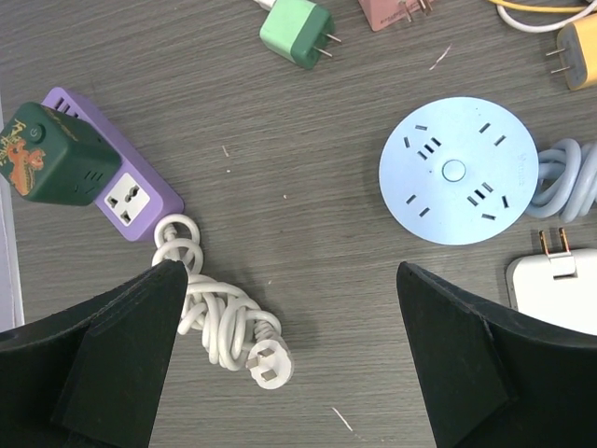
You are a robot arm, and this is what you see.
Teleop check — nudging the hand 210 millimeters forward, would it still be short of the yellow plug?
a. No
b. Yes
a.

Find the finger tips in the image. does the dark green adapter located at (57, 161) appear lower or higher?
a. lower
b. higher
b.

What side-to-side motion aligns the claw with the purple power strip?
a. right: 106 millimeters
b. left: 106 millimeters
b.

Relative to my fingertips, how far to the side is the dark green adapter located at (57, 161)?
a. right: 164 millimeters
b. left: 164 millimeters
b.

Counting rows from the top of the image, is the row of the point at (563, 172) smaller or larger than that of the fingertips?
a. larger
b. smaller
b.

